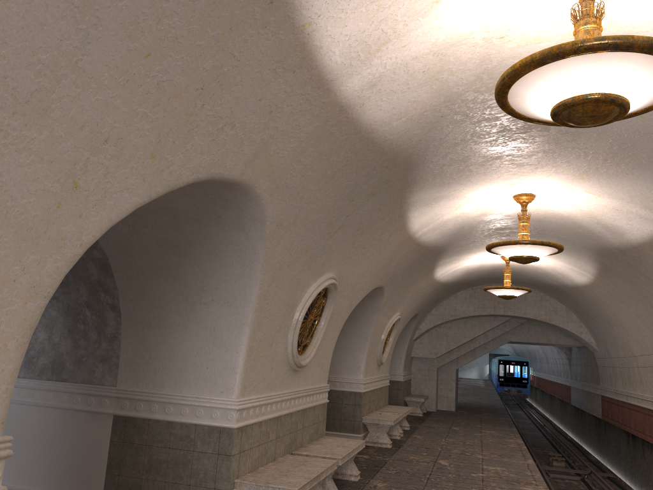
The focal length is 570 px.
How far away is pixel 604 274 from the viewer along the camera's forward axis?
10759 mm

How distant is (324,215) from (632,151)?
10.4 feet

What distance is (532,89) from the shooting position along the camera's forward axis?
3086 millimetres

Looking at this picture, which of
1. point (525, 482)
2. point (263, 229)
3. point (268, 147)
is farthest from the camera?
point (525, 482)

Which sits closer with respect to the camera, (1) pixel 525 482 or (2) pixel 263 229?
(2) pixel 263 229

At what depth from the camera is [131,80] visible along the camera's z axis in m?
2.63

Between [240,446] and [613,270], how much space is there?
778cm

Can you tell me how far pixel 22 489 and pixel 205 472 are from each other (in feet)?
6.50

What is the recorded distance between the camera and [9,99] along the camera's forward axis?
2198 mm

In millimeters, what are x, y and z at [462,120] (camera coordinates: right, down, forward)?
(1252, -1146, 5199)

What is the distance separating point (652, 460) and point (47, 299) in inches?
511

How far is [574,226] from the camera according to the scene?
350 inches

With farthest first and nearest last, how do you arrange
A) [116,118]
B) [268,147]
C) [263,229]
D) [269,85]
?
[263,229], [268,147], [269,85], [116,118]

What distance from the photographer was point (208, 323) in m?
5.38

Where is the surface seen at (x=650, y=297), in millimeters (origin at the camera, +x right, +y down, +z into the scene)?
(5539, 899, 9660)

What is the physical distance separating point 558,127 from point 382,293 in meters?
5.21

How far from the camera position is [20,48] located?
2124 mm

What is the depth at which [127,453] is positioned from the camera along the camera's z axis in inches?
213

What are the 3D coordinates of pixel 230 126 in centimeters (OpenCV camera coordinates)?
(-58, -72, 344)

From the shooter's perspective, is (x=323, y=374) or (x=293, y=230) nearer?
(x=293, y=230)

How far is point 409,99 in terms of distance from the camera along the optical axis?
4.51m

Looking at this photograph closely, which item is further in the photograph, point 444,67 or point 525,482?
point 525,482

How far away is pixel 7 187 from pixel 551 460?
17289mm
